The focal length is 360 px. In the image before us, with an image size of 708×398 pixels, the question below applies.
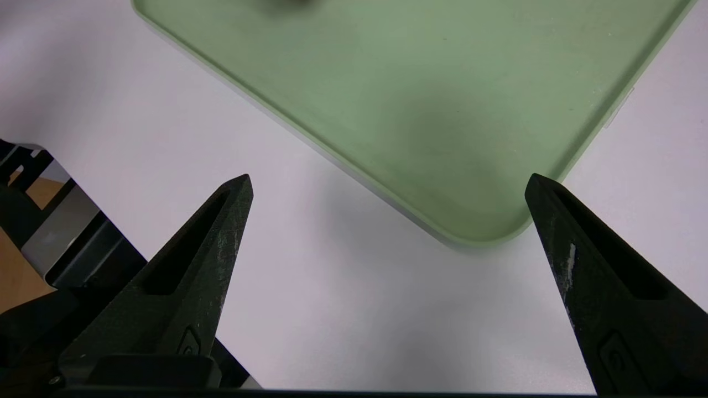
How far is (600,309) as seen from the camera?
0.254 ft

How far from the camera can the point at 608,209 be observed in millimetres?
201

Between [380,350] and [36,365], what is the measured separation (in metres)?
0.26

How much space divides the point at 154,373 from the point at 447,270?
18.1 centimetres

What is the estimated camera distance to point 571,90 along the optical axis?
0.717 ft

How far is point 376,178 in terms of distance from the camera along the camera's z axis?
0.23 m

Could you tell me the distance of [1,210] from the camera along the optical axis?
1.439ft

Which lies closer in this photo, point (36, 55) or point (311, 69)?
point (311, 69)

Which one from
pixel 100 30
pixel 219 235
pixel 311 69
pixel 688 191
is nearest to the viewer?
pixel 219 235

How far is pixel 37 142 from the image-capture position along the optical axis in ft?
1.04

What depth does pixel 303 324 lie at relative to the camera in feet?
0.74

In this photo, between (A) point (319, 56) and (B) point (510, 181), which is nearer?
(B) point (510, 181)

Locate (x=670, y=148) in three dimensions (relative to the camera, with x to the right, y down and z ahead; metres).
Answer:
(0.178, -0.030, 0.201)

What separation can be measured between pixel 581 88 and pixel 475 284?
137mm

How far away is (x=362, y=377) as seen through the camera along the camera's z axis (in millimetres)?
211

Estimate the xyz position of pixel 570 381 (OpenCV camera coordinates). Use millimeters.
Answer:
(112, 95, 187)

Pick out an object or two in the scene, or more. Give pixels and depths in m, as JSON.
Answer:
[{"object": "green tray", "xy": [442, 83], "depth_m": 0.239}]

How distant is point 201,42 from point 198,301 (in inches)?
11.10
